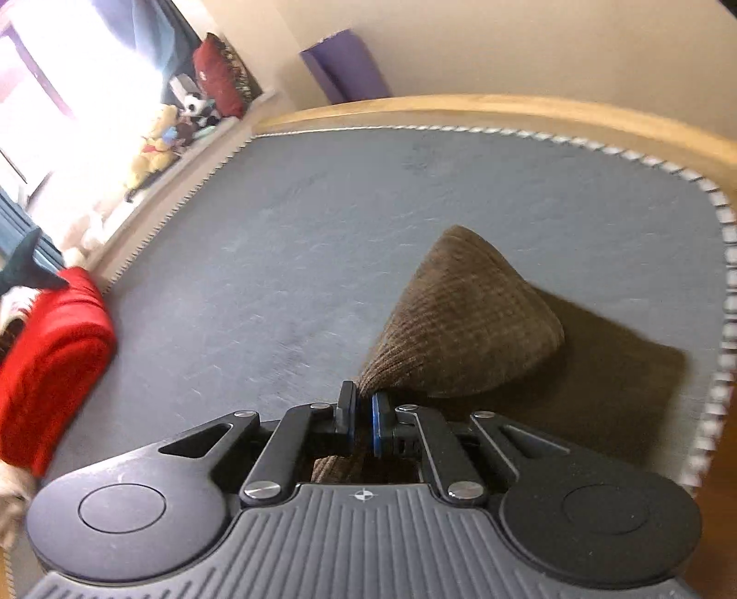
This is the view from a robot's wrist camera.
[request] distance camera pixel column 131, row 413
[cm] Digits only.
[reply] 53.3
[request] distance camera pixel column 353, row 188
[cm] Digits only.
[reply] 60.7
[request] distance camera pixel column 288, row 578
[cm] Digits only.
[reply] 3.7
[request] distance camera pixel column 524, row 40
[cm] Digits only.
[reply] 60.0
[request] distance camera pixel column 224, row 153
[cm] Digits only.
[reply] 116.9
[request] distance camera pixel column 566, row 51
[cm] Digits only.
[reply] 54.9
